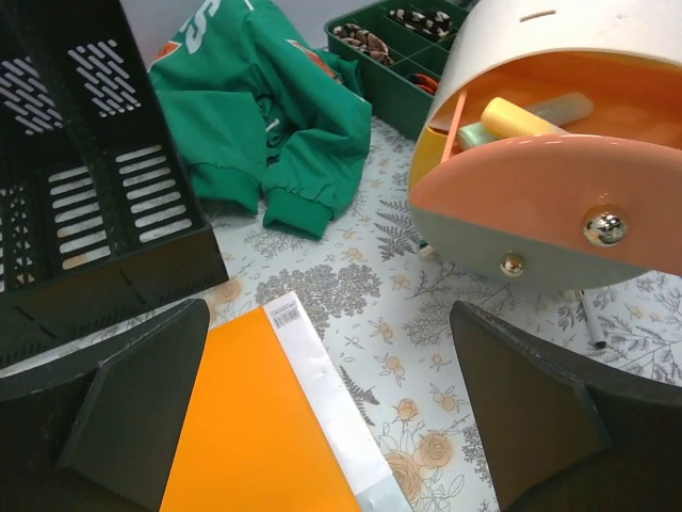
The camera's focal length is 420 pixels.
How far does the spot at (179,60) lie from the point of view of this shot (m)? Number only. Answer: 0.538
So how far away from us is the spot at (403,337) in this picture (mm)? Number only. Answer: 409
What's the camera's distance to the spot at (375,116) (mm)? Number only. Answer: 601
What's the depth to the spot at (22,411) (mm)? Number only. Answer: 62
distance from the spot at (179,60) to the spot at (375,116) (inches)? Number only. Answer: 10.8
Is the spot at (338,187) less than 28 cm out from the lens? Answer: no
